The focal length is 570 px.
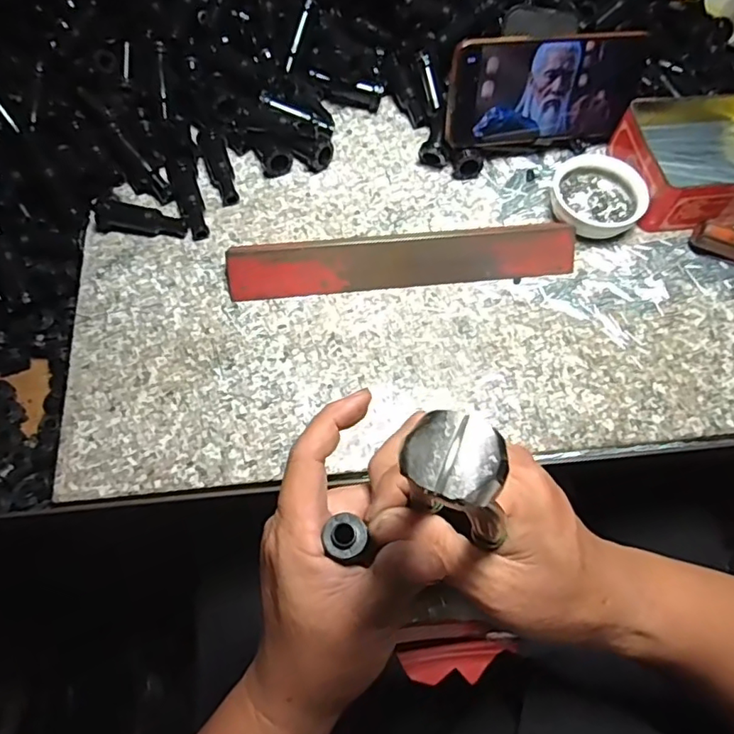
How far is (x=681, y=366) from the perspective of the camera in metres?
0.413

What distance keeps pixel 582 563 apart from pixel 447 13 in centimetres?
46.0

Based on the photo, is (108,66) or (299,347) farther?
(108,66)

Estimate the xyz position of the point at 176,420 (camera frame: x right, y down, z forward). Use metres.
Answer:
(-0.126, 0.035, 0.378)

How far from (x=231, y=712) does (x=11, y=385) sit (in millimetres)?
282

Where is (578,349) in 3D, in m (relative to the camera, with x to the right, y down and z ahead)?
(0.154, -0.013, 0.416)

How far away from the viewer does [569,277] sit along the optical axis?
0.444 meters

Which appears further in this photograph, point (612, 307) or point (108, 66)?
point (108, 66)

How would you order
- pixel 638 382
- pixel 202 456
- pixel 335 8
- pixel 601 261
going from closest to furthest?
pixel 202 456
pixel 638 382
pixel 601 261
pixel 335 8

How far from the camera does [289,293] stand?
0.427 m

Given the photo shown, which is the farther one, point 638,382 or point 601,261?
point 601,261

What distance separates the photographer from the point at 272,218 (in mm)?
461

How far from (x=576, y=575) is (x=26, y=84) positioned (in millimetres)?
529

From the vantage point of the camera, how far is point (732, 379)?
0.411 metres

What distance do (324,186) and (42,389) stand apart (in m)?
0.267

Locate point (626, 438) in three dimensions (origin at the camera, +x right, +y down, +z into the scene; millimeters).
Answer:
(175, 48, 386)

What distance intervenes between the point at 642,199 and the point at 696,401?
0.165m

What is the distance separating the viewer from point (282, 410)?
1.261 ft

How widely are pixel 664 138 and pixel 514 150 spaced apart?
0.426 ft

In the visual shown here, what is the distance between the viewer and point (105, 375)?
391 mm

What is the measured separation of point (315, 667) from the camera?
0.754 ft

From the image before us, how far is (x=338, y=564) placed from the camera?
235 mm

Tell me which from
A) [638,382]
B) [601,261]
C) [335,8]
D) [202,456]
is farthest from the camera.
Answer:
[335,8]
